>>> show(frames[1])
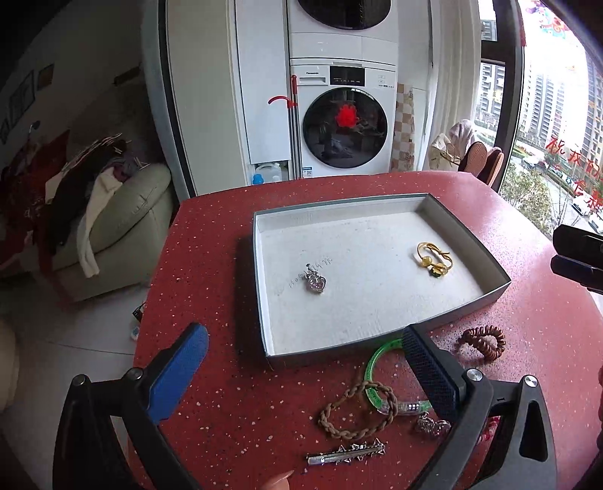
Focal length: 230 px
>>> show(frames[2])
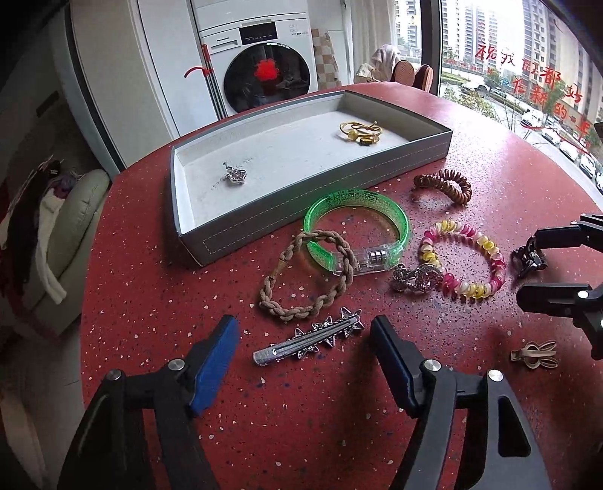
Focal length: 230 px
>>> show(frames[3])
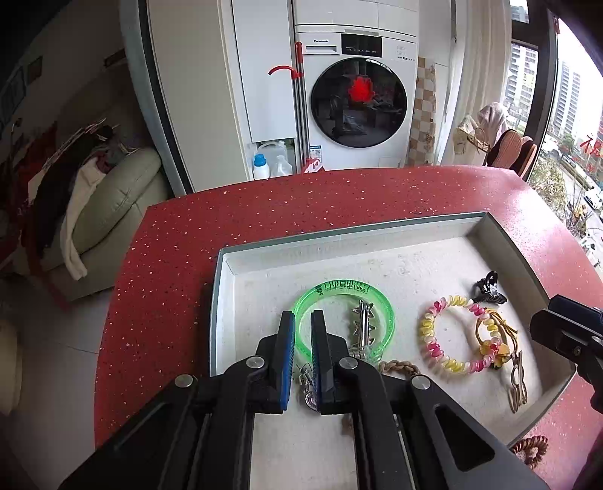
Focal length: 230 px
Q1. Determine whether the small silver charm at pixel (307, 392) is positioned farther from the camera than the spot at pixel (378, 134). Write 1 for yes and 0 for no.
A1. 0

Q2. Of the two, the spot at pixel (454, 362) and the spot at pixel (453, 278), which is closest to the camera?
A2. The spot at pixel (454, 362)

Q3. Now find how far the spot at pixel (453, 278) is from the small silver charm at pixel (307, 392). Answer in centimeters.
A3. 16.7 centimeters

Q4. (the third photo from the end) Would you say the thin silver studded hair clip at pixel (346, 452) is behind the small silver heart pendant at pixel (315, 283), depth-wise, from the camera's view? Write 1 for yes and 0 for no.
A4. 0

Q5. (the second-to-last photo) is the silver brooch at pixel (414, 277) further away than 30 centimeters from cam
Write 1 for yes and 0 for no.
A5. 0

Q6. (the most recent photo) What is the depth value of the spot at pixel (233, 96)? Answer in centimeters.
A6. 65.1 centimeters

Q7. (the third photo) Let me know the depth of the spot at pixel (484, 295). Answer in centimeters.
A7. 16.0 centimeters

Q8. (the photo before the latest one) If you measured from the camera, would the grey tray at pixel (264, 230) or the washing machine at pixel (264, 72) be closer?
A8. The grey tray

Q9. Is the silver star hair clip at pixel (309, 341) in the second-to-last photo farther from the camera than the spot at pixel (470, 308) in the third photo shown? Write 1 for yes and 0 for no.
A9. 0

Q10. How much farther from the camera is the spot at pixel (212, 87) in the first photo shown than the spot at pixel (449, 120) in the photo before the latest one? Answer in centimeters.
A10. 38.2 centimeters

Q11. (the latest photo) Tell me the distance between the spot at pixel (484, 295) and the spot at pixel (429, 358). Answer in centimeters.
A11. 8.0 centimeters

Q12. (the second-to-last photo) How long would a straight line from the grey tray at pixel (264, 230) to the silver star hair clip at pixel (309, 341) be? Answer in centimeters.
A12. 9.0 centimeters

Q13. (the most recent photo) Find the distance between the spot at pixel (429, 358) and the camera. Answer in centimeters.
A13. 14.5 centimeters

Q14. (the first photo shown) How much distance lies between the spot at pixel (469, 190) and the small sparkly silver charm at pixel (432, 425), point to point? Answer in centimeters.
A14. 52.1 centimeters

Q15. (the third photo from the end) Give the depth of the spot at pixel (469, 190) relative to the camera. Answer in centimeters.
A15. 44.0 centimeters

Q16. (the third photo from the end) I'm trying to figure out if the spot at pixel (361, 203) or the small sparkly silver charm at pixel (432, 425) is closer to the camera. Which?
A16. The small sparkly silver charm at pixel (432, 425)

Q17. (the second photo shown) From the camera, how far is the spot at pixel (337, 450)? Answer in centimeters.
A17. 8.6 centimeters

